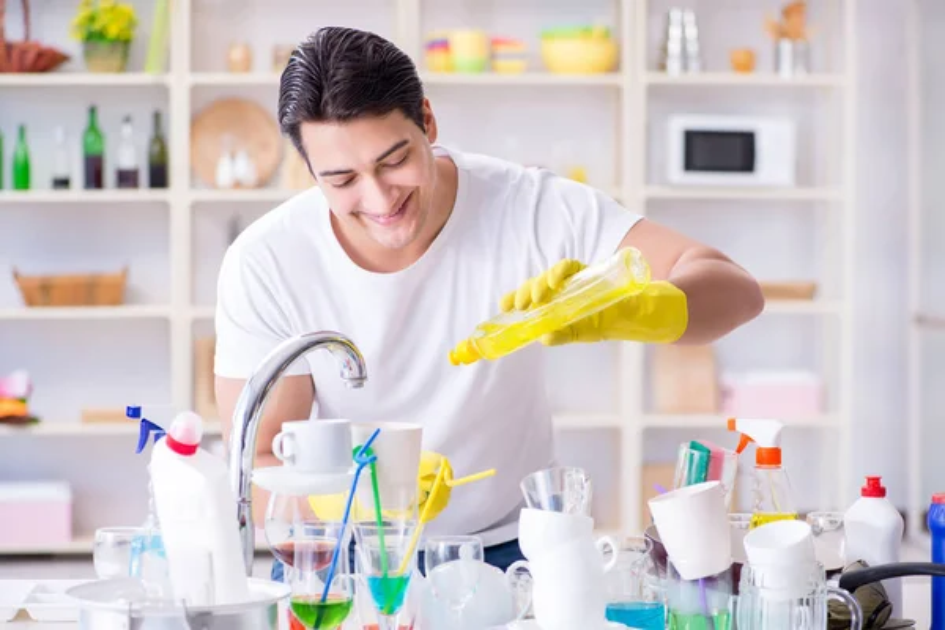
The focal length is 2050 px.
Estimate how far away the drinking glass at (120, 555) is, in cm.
355.1
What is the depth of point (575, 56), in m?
7.55
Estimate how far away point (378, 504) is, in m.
3.00
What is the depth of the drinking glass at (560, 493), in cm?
310.0
